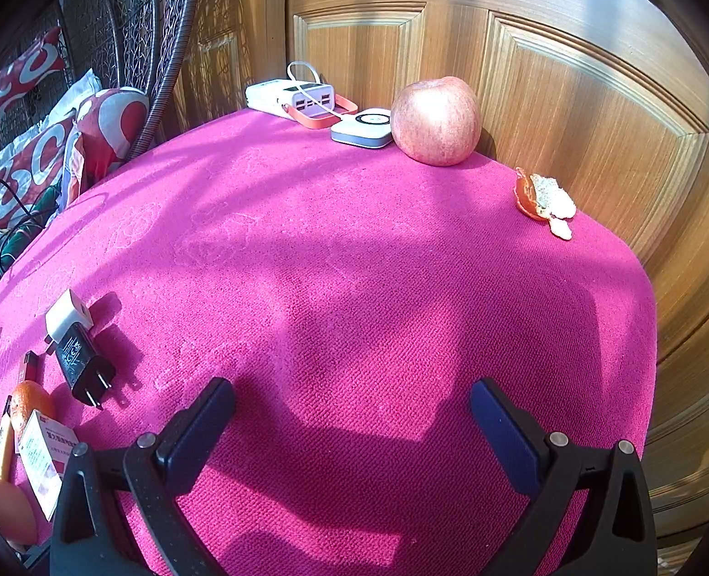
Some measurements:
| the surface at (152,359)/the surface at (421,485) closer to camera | The surface at (421,485). |
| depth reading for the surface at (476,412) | 3.8 in. |
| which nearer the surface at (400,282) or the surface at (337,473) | The surface at (337,473). |
